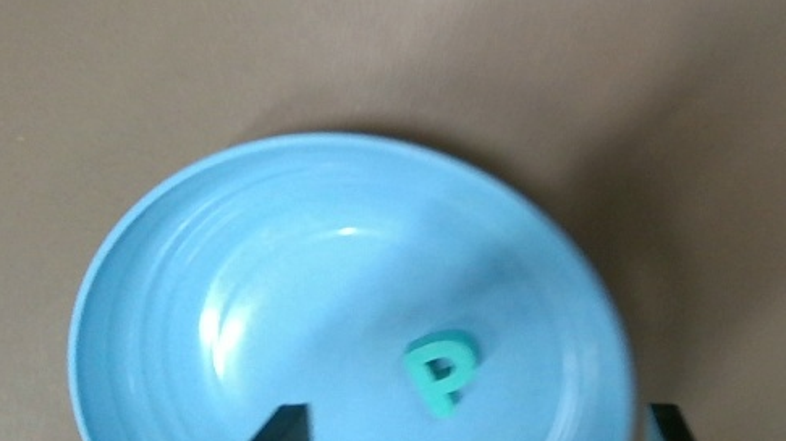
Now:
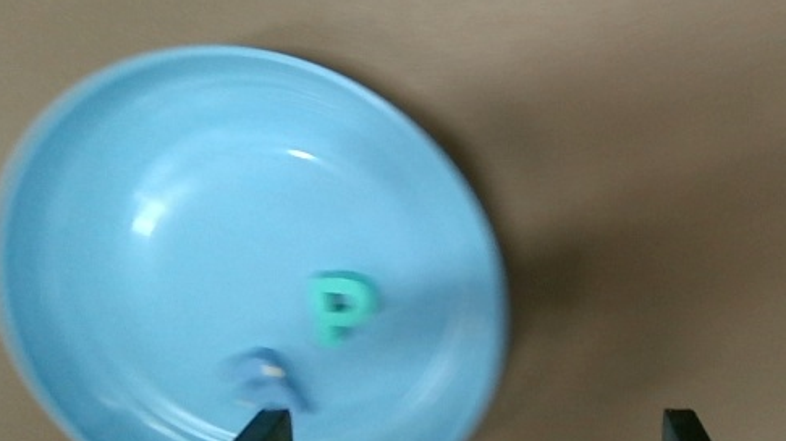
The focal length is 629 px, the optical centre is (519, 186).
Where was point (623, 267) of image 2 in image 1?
[724, 219]
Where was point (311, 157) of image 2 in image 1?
[358, 230]
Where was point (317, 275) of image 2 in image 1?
[412, 347]
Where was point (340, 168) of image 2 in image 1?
[389, 229]
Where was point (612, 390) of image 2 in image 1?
[760, 353]
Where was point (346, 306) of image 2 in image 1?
[450, 368]
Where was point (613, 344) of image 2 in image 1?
[744, 305]
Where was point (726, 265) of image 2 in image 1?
out of view
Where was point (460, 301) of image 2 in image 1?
[564, 320]
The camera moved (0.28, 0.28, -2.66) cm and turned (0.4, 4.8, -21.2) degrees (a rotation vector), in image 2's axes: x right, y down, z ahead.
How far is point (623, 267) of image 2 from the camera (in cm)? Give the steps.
Match in image 1: (724, 219)
Lens distortion: small
Corrected for the turn = (724, 219) rotated by (-0.4, -4.8, 21.2) degrees = (643, 283)
Parallax in x = 643 - 623 = 20 px
Pixels from centre = 643 - 519 = 124 px
Depth = (focal length * move right - pixels from centre * move ahead) / parallax = (629 * 0.28 - 124 * (-2.66)) / 20 = (176.12 - (-329.84)) / 20 = 505.96 / 20 = 25.3 cm
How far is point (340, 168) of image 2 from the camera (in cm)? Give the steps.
Match in image 1: (389, 229)
Lens distortion: small
Corrected for the turn = (389, 229) rotated by (-0.4, -4.8, 21.2) degrees = (326, 173)
Parallax in x = 326 - 340 = -14 px
Pixels from centre = 326 - 519 = -193 px
Depth = (focal length * move right - pixels from centre * move ahead) / parallax = (629 * 0.28 - (-193) * (-2.66)) / (-14) = (176.12 - 513.38) / (-14) = -337.26 / (-14) = 24.1 cm
